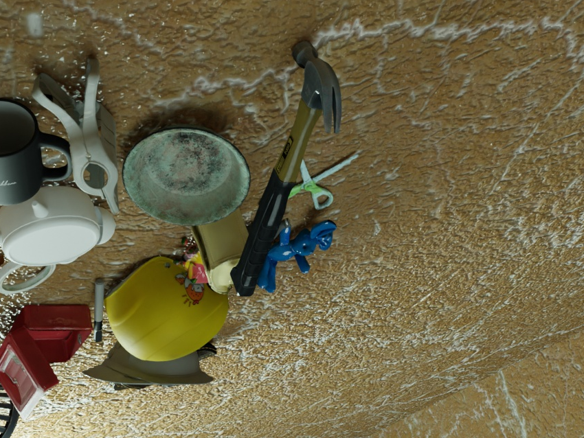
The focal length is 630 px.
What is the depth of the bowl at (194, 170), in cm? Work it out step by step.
Opposite edges: (122, 176), (250, 176)
True span across the line of sight ≈ 16.0 cm
Span in the image = 250 - 122 = 128 px
Depth = focal length · true span / span in the image = 630 · 16.0 / 128 = 78.8 cm
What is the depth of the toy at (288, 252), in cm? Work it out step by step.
Opposite edges: (330, 220), (268, 292)
True span across the line of sight ≈ 16.2 cm
Span in the image = √((330 - 268)² + (292 - 220)²) = 95 px
Depth = focal length · true span / span in the image = 630 · 16.2 / 95 = 107.4 cm
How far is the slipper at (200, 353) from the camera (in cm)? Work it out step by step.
Opposite edges: (104, 361), (216, 353)
True span across the line of sight ≈ 26.1 cm
Span in the image = √((216 - 104)² + (361 - 353)²) = 112 px
Depth = focal length · true span / span in the image = 630 · 26.1 / 112 = 146.8 cm
